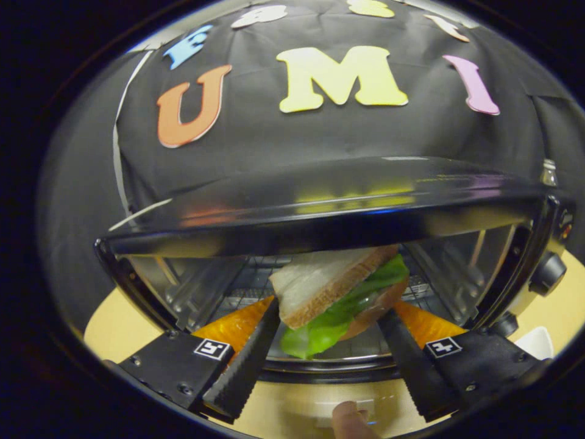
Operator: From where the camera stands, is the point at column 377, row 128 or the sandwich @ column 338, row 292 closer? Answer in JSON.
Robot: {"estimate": "sandwich @ column 338, row 292"}
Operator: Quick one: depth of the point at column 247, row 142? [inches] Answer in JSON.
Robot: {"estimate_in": 18.7}
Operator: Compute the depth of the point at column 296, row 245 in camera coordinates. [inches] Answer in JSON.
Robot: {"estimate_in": 3.0}
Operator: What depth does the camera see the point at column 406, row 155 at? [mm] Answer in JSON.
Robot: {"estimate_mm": 436}
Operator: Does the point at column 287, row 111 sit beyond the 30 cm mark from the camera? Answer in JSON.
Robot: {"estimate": true}
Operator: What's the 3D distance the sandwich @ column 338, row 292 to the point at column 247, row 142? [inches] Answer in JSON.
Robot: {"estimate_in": 19.3}
